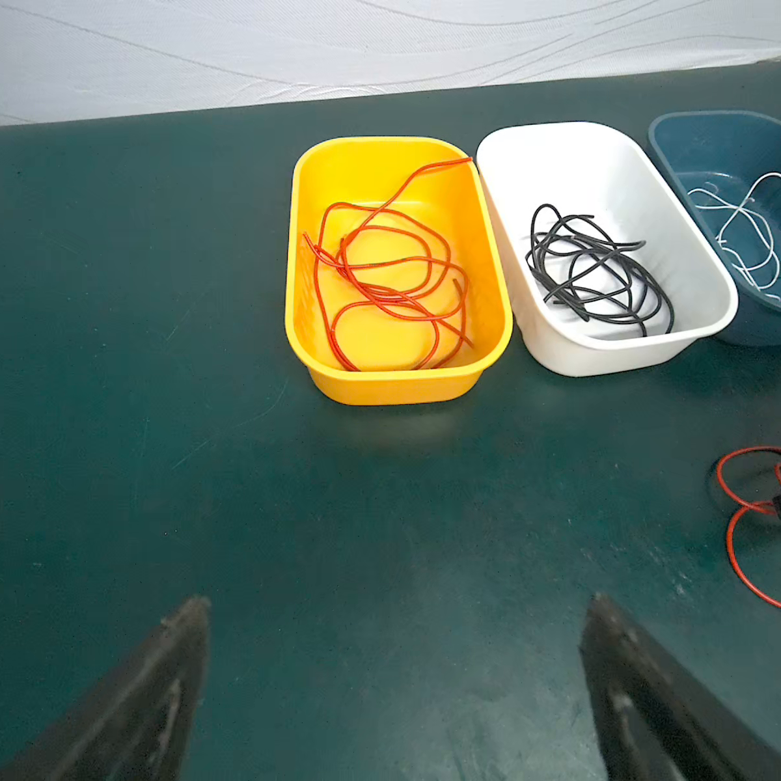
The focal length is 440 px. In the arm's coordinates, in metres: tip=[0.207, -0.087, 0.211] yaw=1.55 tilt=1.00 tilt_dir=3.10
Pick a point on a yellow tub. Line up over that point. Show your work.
Yellow tub: at (349, 169)
Where the gripper would land: (375, 645)
Error right in the image: about -0.030 m
Error up in the image: about 0.371 m
Image right, in the arm's axes = (cos(yaw), sin(yaw)) = (cos(1.55), sin(1.55)) = (0.021, 1.000)
Image up, in the arm's axes = (-sin(yaw), cos(yaw)) = (-1.000, 0.021)
Move = error right * image right + error up * image up = -0.030 * (0.021, 1.000) + 0.371 * (-1.000, 0.021) = (-0.372, -0.022) m
Target = tip + move = (0.207, -0.087) + (-0.372, -0.022) = (-0.165, -0.109) m
Length of the move = sqrt((-0.372)^2 + (-0.022)^2) = 0.373 m
Already lined up (within 0.02 m)? 0.373 >= 0.02, so no
